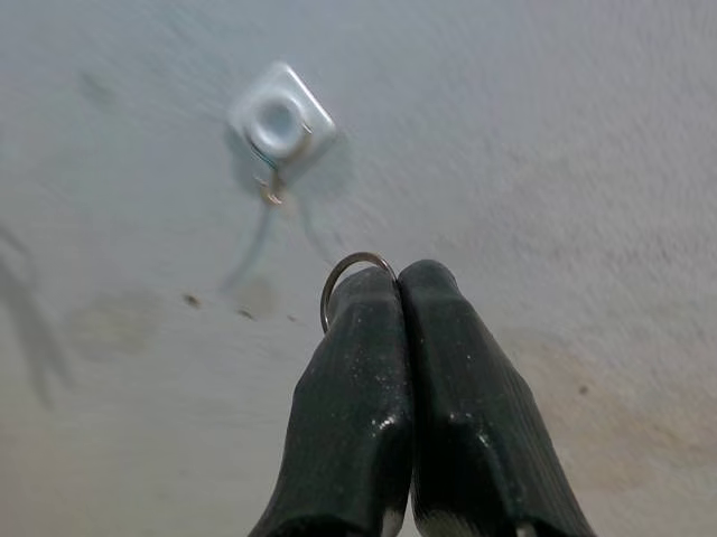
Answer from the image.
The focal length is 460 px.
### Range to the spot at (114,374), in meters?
approx. 0.308 m

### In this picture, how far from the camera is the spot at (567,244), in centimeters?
approx. 20.7 cm

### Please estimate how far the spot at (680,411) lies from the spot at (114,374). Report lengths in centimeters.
approx. 33.1 cm

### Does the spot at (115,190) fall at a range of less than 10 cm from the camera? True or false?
false

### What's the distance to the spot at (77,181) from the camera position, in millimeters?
approx. 273 mm

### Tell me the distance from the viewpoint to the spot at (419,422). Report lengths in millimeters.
approx. 63 mm

